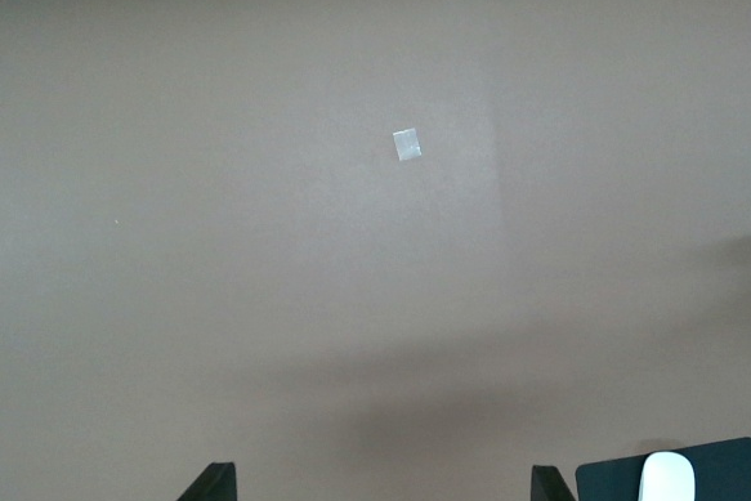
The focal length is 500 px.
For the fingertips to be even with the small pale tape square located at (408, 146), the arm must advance 377 millimetres.
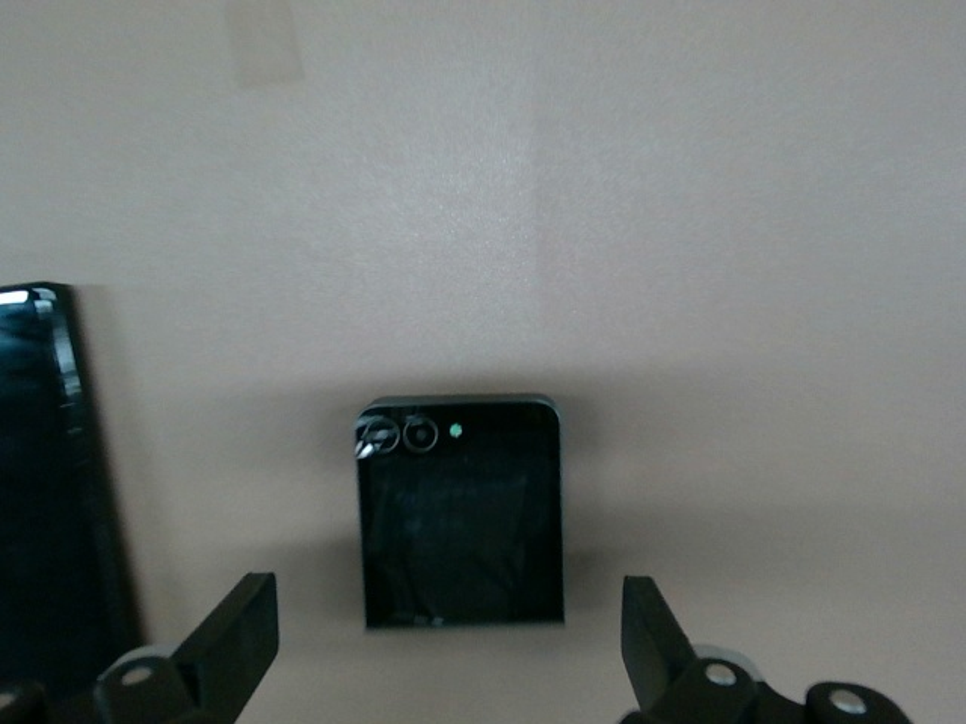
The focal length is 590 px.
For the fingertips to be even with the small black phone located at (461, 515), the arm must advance 31 millimetres.
